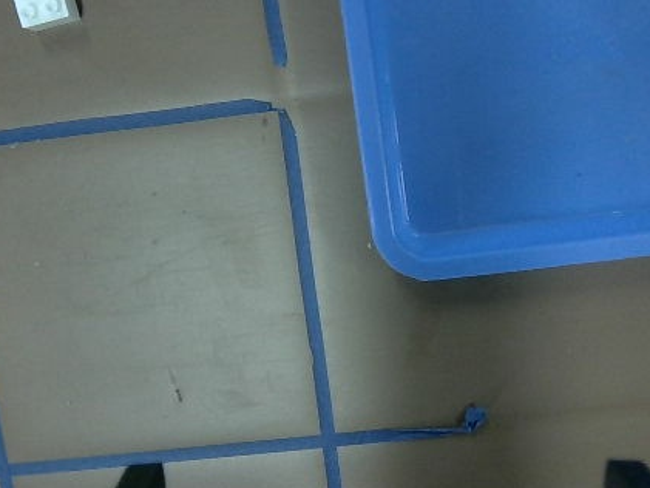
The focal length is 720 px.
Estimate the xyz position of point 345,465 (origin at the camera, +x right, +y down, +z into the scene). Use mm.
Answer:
(14, 157, 522)

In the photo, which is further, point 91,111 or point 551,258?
point 91,111

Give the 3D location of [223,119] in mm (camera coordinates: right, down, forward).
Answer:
(-67, -82, 474)

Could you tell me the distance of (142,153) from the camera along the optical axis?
1.584ft

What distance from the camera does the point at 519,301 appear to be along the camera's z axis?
48.9 cm

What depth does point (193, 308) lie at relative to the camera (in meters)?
0.505

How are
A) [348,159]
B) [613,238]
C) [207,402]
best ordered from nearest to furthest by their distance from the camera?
[613,238]
[348,159]
[207,402]

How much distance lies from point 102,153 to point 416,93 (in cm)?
21.2

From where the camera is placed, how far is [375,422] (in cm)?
51.4

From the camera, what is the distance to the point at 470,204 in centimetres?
47.4

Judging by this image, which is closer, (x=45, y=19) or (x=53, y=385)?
(x=45, y=19)

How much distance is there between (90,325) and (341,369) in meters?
0.179

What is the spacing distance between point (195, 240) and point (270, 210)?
56 mm

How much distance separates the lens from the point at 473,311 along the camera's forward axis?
0.492 metres

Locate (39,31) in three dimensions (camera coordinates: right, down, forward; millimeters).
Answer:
(-186, -139, 469)

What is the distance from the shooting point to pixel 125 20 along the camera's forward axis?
464mm

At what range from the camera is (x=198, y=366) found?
514mm

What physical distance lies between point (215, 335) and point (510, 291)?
0.672 ft

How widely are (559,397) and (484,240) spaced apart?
126 mm

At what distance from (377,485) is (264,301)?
15.6 centimetres

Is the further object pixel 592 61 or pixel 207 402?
pixel 207 402

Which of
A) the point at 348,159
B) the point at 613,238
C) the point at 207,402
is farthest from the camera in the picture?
the point at 207,402

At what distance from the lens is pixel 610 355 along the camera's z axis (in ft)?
1.617
